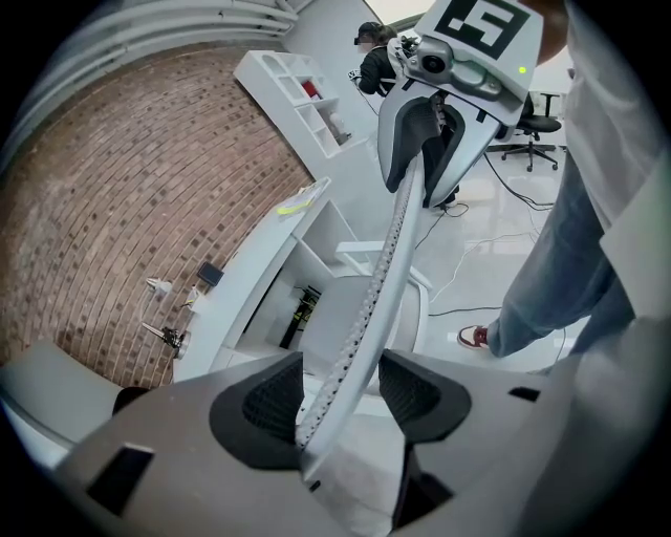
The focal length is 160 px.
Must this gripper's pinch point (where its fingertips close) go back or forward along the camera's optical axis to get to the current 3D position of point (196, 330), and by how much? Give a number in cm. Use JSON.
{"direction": "forward", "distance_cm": 46.0}

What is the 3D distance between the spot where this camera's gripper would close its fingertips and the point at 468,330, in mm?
829

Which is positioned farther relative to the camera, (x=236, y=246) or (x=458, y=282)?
(x=236, y=246)

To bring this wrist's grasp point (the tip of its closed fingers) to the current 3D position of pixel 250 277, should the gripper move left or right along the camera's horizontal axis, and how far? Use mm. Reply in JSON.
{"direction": "left", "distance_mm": 337}

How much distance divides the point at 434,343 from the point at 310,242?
108.3 cm

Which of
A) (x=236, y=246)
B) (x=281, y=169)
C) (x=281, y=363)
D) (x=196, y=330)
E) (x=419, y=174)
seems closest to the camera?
(x=281, y=363)

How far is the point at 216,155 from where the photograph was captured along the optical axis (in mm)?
763

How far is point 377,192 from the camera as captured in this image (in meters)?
1.310

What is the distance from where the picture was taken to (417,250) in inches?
43.14

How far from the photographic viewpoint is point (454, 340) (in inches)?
26.48

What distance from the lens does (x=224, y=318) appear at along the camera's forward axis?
0.475 m

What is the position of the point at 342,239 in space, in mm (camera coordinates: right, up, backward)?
(27, 213, -1073)

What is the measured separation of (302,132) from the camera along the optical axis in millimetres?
1029

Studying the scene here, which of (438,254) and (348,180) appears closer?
(438,254)

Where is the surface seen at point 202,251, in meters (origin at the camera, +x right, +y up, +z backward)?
(-0.816, 0.117, -0.777)

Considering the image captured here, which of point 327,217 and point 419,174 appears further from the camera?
point 327,217

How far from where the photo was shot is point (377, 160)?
1153 millimetres

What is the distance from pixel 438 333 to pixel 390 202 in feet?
3.752

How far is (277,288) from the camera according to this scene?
1.057m

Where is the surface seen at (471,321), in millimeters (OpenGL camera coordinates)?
(703, -270, -670)

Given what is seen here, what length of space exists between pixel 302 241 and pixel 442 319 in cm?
84.4

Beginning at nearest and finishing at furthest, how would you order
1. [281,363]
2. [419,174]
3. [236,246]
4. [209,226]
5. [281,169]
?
[281,363]
[419,174]
[209,226]
[236,246]
[281,169]

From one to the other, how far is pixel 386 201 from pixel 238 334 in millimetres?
1466

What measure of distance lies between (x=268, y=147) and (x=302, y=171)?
0.386 metres

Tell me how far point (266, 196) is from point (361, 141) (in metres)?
0.868

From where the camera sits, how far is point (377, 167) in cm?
114.5

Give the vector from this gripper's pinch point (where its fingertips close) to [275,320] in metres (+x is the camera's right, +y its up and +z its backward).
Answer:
(-0.469, -0.312, -0.969)
